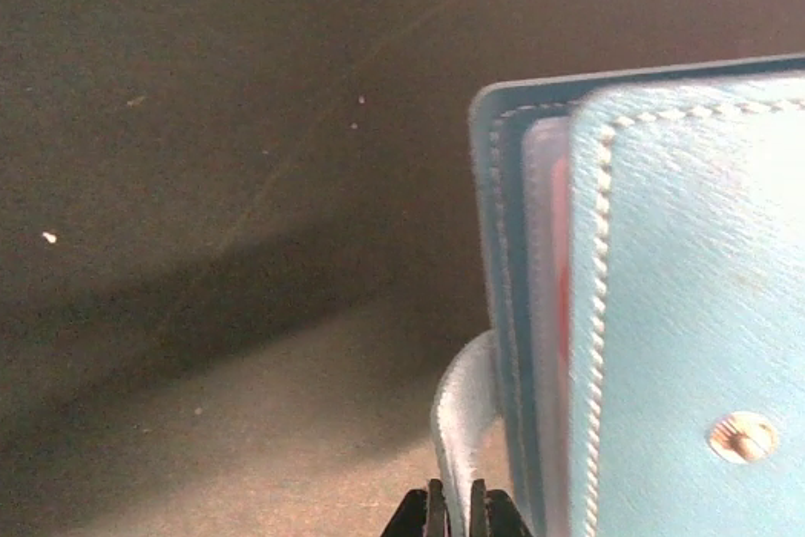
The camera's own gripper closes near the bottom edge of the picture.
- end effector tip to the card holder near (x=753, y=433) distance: 48 millimetres
